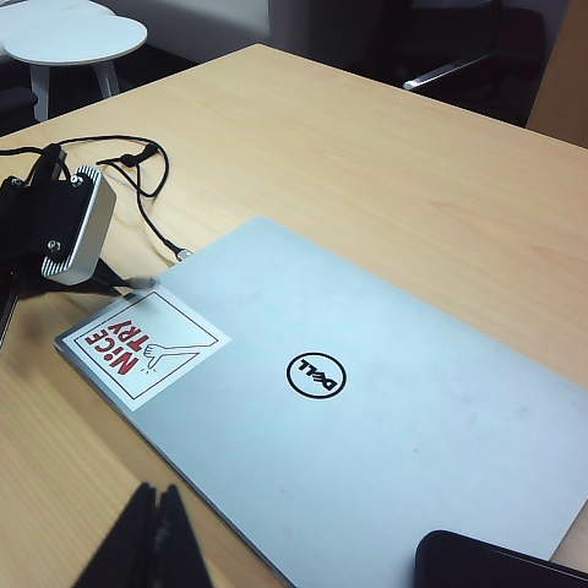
If the sticker seen at (142, 347) gets picked up only if it is not closer to the camera than the phone seen at (500, 562), does the sticker seen at (142, 347) get picked up?
yes
In an image editor, if I drag the sticker seen at (142, 347) horizontally until it overlaps the gripper, which direction, left or right, do I drag?
right
A robot reported the phone seen at (500, 562) as the less distant object compared with the sticker seen at (142, 347). Was that report accurate?
yes
Along the camera's left-right direction, which way would the sticker seen at (142, 347) have to move to get closer to the phone seen at (500, 562): right or left?
right
